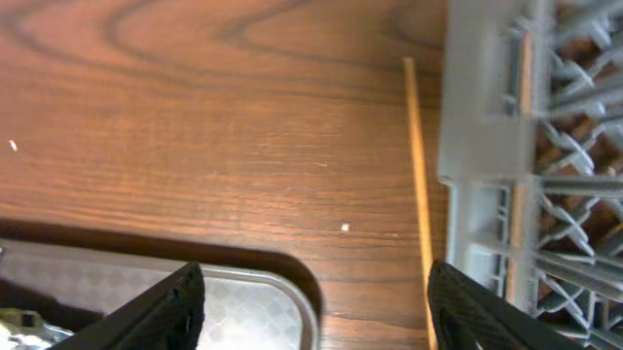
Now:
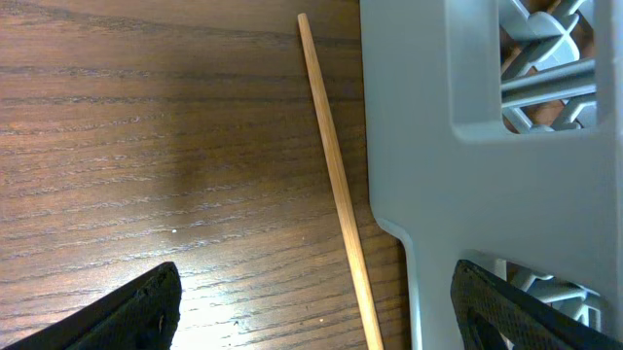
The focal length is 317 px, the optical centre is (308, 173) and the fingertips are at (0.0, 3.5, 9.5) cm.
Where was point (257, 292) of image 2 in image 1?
[361, 209]
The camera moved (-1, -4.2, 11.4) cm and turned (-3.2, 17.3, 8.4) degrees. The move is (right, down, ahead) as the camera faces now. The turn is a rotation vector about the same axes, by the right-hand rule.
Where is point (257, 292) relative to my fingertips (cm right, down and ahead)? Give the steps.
Same point in image 1: (361, 209)
Lens distortion: small
With the camera's turn undone = (361, 209) rotated by (3.2, -17.3, -8.4) degrees = (268, 190)
Shift in y = 190 − 292 = -102 px
Pixels from centre = 190 − 173 = 17 px
Depth = (focal length × move down − pixels from centre × move ahead) ÷ shift = (317 × (-4.2) − 17 × 11.4) ÷ (-102) = (-1331.4 − 193.8) ÷ (-102) = -1525.2 ÷ (-102) = 15.0 cm
Right of the camera = (x − centre x) × depth ÷ focal length = (257 − 308) × 15.0 ÷ 317 = -2.4 cm
Down from the camera = (y − centre y) × depth ÷ focal length = (292 − 173) × 15.0 ÷ 317 = 5.6 cm
Offset = (right, down, depth) − fingertips = (-2.4, 5.6, 15.0) − (0.0, 3.5, 9.5) = (-2.4, 2.1, 5.5) cm
Is that point where the fingertips would close? no
